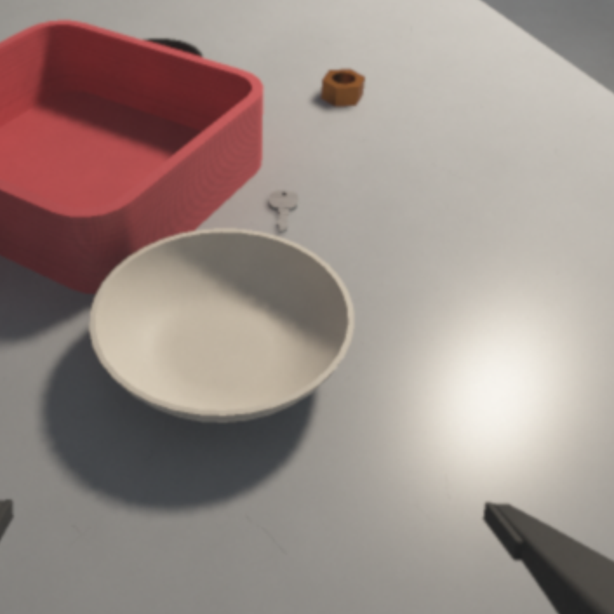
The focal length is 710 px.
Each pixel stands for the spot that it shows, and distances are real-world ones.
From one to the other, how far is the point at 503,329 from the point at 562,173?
0.183 meters

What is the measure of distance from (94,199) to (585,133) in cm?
38.9

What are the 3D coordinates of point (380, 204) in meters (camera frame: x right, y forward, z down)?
(0.051, 0.511, -0.072)

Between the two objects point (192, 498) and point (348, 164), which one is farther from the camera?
point (348, 164)

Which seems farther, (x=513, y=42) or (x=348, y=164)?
(x=513, y=42)

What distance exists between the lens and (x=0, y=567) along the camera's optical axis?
299 millimetres

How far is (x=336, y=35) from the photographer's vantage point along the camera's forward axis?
705mm

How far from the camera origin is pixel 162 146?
1.788 ft

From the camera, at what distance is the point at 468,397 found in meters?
0.388

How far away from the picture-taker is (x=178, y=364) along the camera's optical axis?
38.7cm

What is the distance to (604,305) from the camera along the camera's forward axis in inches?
17.65

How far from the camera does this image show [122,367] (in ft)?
1.191

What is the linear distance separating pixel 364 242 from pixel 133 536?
0.251 metres

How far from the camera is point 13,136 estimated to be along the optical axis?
54.5 centimetres

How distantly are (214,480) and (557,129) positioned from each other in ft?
1.382

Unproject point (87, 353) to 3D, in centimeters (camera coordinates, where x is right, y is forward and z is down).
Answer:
(-12.5, 39.3, 2.7)
